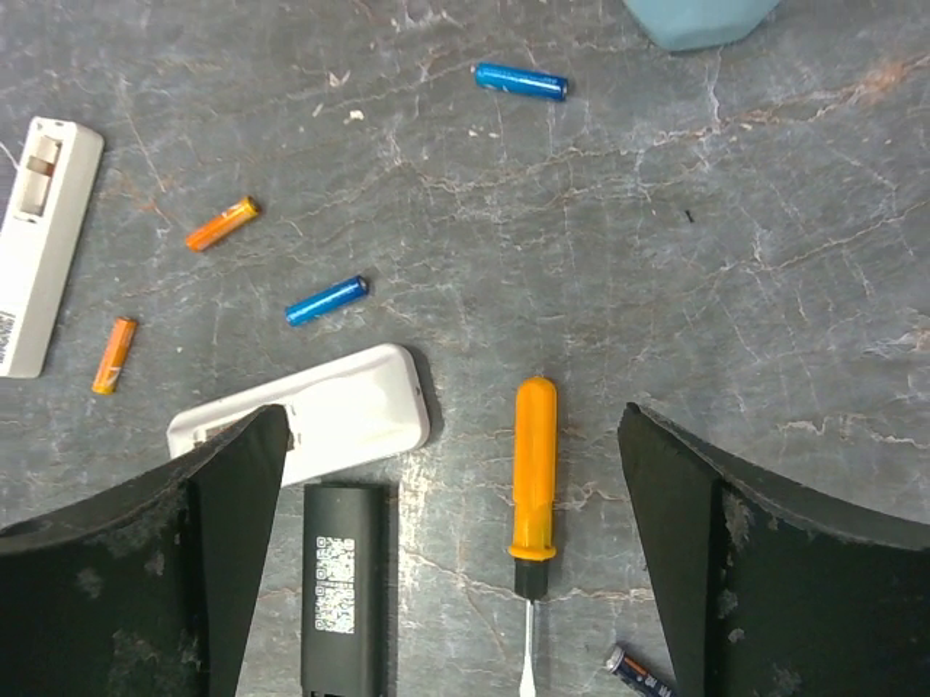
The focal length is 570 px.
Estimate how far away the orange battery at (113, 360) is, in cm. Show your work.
True size ≈ 4.3 cm
Edges: (101, 394), (128, 319)
Size in the image = sqrt((128 - 101)^2 + (394 - 319)^2) = 80 px
Depth = focal length * true size / size in the image = 570 * 4.3 / 80 = 30.6 cm
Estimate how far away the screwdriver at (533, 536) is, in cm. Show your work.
True size ≈ 1.5 cm
Edges: (513, 536), (551, 536)
Size in the image = 551 - 513 = 38 px
Depth = focal length * true size / size in the image = 570 * 1.5 / 38 = 22.5 cm
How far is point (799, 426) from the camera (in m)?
0.218
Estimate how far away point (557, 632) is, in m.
0.235
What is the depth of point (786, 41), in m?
0.234
